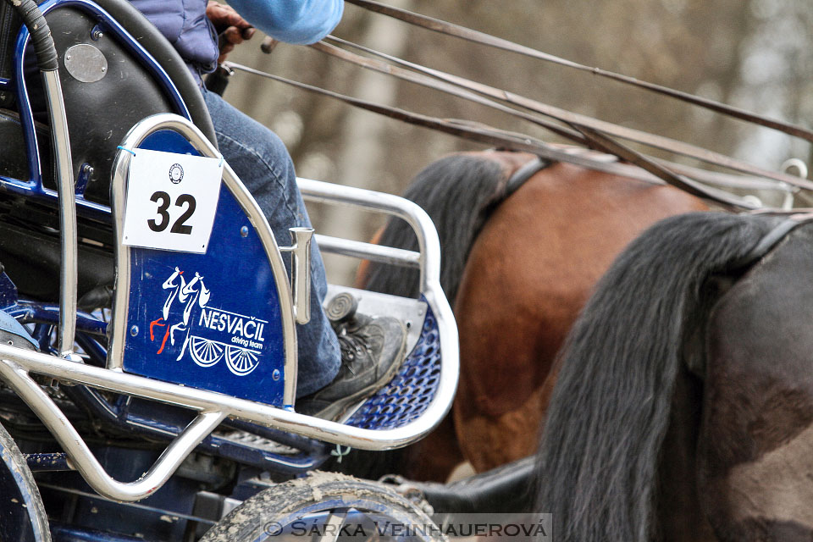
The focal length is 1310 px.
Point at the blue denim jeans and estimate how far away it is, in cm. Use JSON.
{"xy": [281, 216], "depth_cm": 258.2}
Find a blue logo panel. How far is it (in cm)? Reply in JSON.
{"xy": [208, 313], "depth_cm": 237.5}
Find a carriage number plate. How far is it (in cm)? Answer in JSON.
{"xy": [171, 201], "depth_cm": 227.9}
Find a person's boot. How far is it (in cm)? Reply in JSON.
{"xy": [358, 362], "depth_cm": 277.0}
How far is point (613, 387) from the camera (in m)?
2.911
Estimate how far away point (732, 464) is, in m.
2.831
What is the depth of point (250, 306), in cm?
242.7
